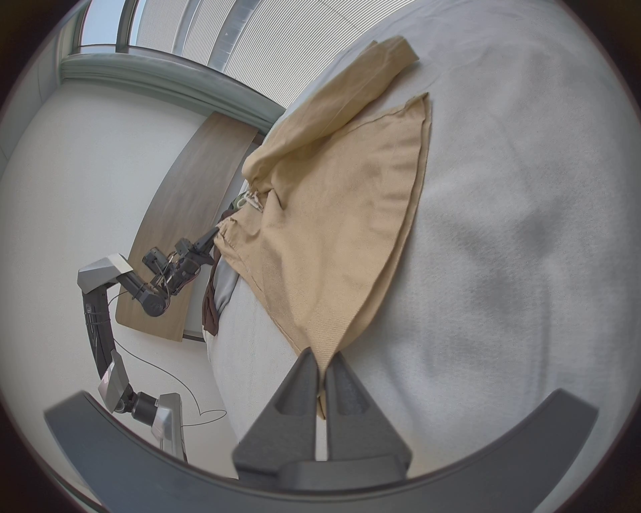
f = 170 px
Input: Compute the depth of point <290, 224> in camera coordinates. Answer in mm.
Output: About 198 mm from the camera.
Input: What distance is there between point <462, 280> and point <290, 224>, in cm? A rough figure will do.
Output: It's about 17 cm.
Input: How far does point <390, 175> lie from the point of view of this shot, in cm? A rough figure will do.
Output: That's 11 cm.
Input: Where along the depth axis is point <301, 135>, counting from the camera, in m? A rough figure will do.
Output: It's roughly 0.20 m from the lens.
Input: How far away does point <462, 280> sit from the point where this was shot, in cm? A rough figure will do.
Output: Roughly 6 cm from the viewpoint.
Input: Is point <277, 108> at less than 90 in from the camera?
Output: Yes.
